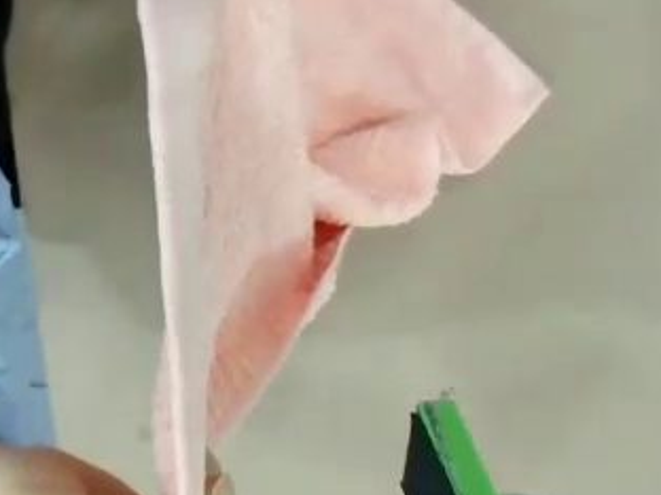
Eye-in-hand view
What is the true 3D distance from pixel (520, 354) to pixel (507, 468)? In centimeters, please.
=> The distance is about 10.0cm.
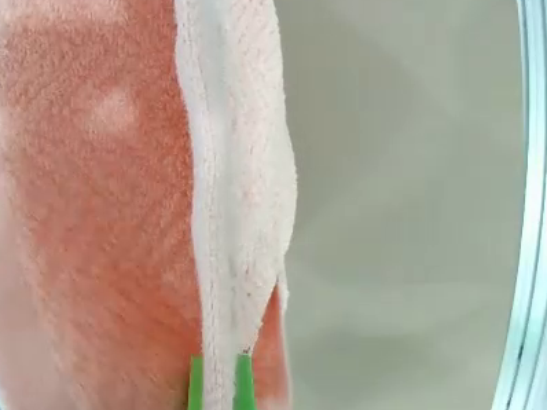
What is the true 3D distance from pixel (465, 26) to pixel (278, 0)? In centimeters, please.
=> The distance is about 18.0cm.
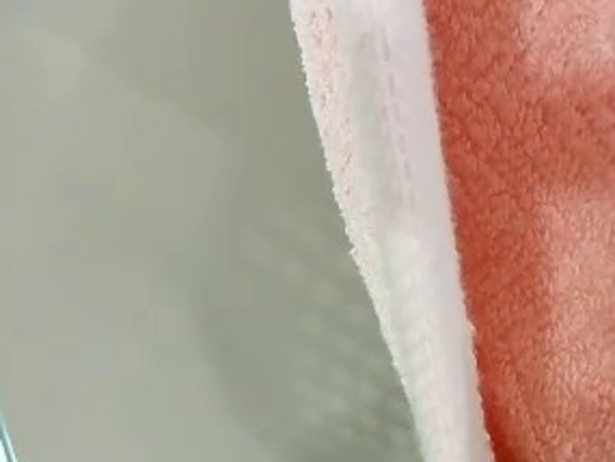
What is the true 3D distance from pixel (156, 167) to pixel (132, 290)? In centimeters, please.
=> The distance is about 7.9cm.
